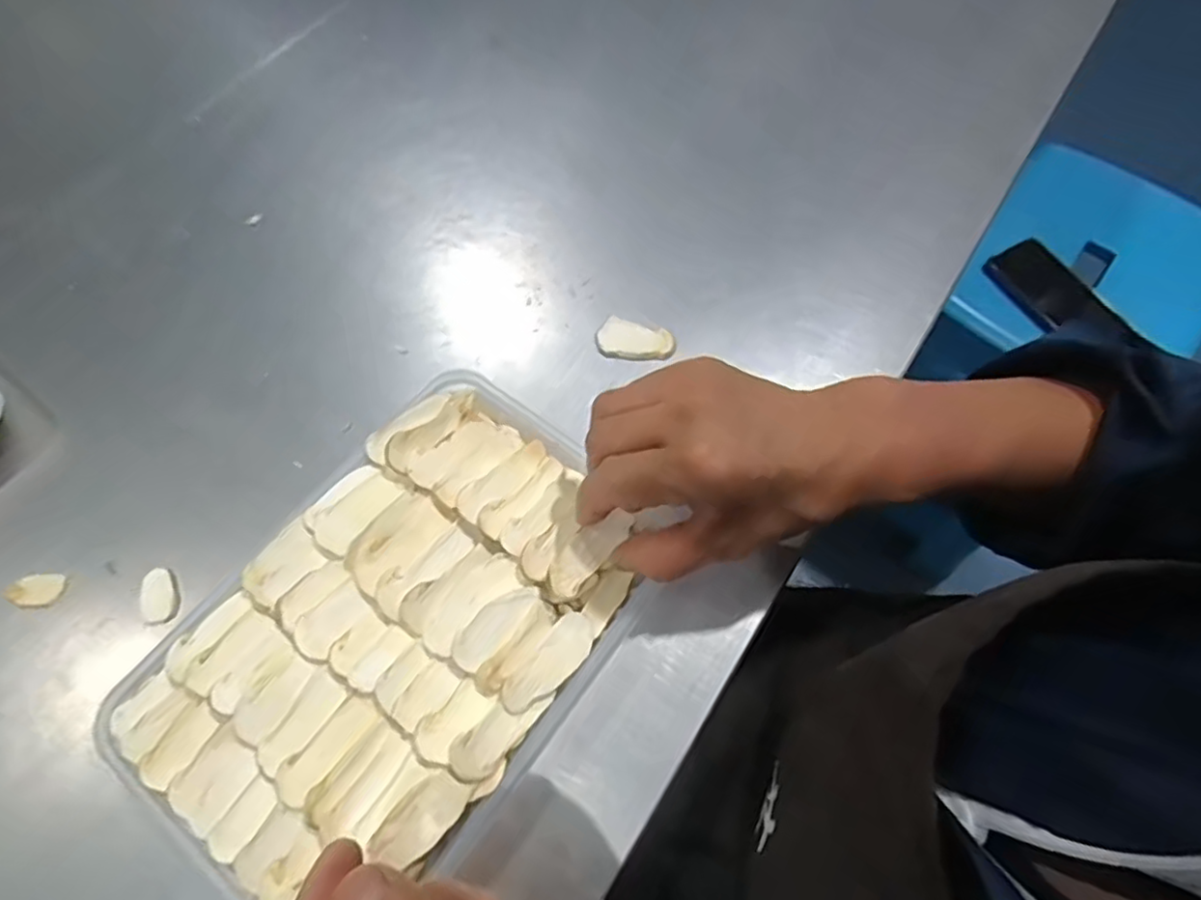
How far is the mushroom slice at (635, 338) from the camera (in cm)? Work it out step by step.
Endpoints: (595, 332), (674, 352)
True size ≈ 4.7 cm
Size in the image = √((674 - 595)² + (352 - 332)²) = 81 px
Focal length ≈ 640 px
Depth = focal length × true size / size in the image = 640 × 4.7 / 81 = 37.1 cm
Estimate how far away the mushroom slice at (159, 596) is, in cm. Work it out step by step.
Endpoints: (158, 567), (158, 625)
True size ≈ 2.9 cm
Size in the image = 625 - 567 = 58 px
Depth = focal length × true size / size in the image = 640 × 2.9 / 58 = 32.0 cm
